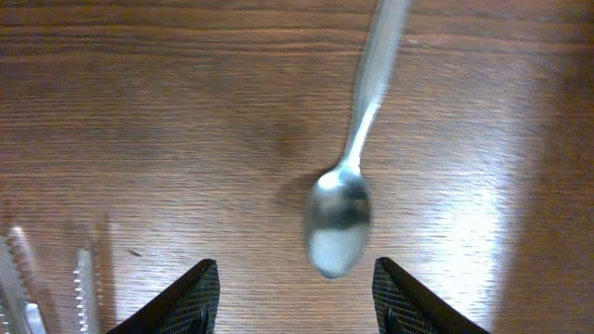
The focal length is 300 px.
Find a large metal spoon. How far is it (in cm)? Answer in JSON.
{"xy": [339, 207], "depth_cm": 12.2}
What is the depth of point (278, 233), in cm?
13.2
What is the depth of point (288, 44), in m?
0.10
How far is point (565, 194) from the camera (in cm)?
12.2
